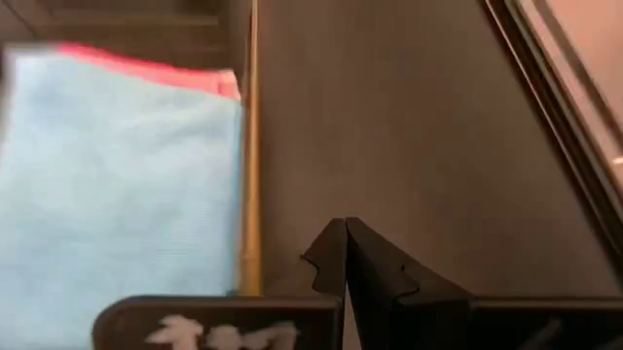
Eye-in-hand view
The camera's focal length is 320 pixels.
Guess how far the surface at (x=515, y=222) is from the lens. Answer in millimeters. About 314 millimeters from the camera.
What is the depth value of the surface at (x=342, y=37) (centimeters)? 35.9 centimeters or so.
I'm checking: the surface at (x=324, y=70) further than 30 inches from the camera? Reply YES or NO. NO
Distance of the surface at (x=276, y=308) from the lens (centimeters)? The surface at (x=276, y=308) sits about 3.5 centimeters away.
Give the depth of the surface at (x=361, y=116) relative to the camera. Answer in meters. Its depth is about 0.336 meters.
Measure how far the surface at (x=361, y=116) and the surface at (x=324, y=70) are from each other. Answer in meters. Somewhere around 0.067 meters.
